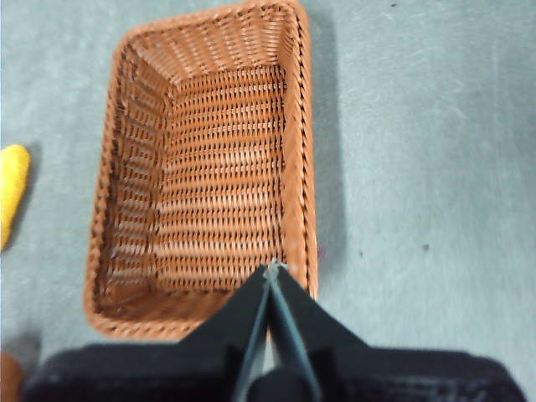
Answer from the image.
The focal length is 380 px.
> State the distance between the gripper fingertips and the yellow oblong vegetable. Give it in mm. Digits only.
411
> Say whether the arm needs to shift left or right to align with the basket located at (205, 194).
left
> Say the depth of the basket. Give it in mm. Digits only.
362
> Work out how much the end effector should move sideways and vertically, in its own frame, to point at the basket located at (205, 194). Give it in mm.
66 left, then 54 down
